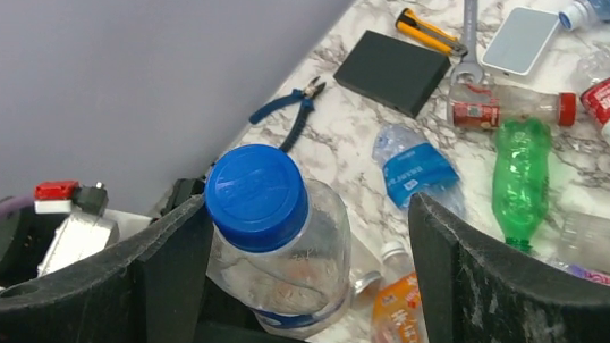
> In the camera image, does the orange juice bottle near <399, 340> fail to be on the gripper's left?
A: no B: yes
B
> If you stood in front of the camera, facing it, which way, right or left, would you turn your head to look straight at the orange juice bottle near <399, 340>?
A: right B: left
B
